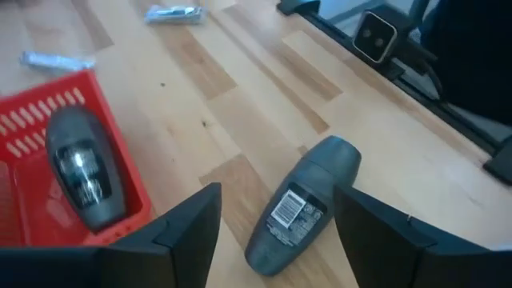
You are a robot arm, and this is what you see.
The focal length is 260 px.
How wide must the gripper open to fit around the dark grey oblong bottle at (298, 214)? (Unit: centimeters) Around 4.3 centimeters.
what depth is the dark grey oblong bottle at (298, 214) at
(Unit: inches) Around 7.1 inches.
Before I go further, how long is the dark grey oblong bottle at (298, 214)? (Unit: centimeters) Around 11.4 centimeters.
